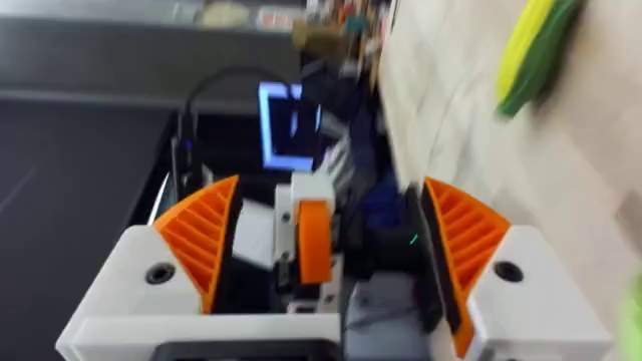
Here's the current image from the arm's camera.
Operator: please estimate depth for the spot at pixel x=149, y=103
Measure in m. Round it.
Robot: 2.60
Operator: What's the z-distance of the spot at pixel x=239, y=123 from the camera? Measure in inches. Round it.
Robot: 114
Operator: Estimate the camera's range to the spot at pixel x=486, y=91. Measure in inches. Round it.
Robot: 14
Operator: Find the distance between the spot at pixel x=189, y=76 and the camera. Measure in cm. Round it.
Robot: 262
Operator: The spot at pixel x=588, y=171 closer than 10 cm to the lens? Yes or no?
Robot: No
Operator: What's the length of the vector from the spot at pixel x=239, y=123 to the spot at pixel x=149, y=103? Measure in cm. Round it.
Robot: 64
